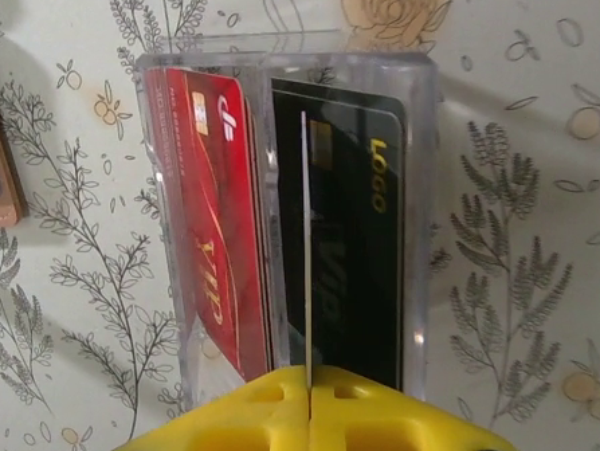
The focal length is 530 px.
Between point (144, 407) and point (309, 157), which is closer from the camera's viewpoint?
point (309, 157)

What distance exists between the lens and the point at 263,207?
119mm

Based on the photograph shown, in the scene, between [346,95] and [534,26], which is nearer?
[346,95]

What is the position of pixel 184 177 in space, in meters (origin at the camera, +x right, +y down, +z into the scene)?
(-0.033, -0.014, 0.151)

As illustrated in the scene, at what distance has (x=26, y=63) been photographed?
0.563ft

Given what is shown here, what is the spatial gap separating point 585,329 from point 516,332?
0.070 feet

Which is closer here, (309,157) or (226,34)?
(309,157)

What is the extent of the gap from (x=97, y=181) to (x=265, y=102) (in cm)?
9.8

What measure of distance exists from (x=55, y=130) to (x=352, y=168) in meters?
0.121

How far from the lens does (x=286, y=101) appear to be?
0.372 feet

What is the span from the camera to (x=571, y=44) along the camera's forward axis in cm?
13.7

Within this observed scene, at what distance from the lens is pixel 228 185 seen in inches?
5.04

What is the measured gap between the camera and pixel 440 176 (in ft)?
0.520

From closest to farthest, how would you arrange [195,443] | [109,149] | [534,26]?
[195,443] < [534,26] < [109,149]

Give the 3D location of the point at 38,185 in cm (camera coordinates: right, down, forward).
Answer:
(-9.5, -1.4, 19.0)

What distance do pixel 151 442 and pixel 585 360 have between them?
15.5 cm

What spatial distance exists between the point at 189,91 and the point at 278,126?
0.032 meters

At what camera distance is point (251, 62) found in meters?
0.110

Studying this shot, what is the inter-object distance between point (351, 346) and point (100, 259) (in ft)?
0.373

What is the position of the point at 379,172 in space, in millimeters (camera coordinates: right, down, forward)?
(16, -11, 103)

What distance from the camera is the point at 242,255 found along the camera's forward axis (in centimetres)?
13.2

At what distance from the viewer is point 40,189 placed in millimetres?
190

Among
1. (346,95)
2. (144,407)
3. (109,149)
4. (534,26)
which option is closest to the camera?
(346,95)
